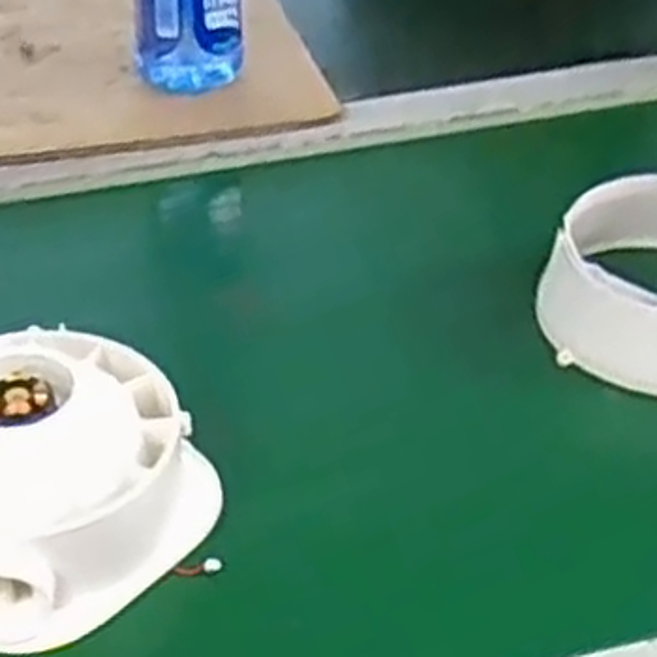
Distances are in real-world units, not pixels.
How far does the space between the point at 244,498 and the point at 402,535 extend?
0.397 feet

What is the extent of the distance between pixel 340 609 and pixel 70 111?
405mm

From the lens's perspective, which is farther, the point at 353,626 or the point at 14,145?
the point at 353,626

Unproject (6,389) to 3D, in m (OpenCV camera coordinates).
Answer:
(-0.130, 0.025, 0.481)

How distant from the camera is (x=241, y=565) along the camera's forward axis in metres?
0.91

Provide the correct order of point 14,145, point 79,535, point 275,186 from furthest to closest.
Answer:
point 275,186
point 14,145
point 79,535

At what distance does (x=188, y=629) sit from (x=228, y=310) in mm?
248

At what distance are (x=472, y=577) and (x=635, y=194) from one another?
34.1 cm

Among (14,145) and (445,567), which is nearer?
(14,145)

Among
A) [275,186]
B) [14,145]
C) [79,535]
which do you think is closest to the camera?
[79,535]

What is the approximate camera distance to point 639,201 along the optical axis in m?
0.65

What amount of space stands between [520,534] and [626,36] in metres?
0.45

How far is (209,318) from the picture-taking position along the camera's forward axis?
897mm

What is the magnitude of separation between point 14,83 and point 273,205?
0.641ft

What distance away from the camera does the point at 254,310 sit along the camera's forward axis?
35.01 inches

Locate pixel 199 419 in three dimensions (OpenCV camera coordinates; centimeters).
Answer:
(-9.7, 6.9, 90.8)

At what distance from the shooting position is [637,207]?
0.65 meters

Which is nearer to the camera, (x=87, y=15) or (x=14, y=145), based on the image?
(x=14, y=145)

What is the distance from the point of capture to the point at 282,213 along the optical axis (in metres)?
0.87

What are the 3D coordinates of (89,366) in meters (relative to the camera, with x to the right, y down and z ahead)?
(-0.105, 0.017, 0.524)

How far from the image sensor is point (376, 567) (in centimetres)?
89.3

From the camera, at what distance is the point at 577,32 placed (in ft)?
3.54

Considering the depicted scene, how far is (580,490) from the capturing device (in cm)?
85.8
